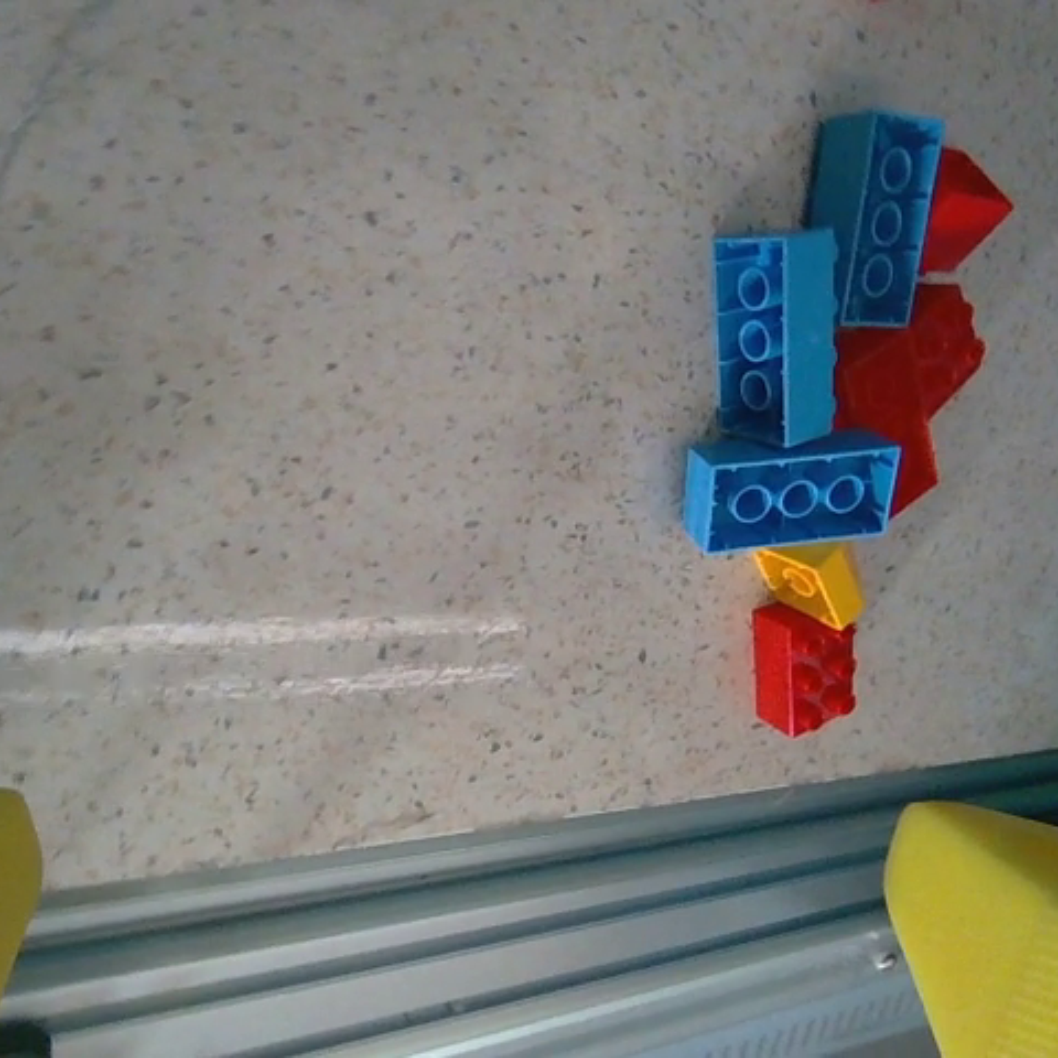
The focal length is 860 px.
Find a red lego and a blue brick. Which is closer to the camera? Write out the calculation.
Red lego: at (803, 655), depth ≈ 31.4 cm
Blue brick: at (876, 166), depth ≈ 26.5 cm
Comparison: 26.5 < 31.4
Closer: blue brick
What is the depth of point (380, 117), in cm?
21.9
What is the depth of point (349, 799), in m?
0.271
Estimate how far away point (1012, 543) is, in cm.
38.3
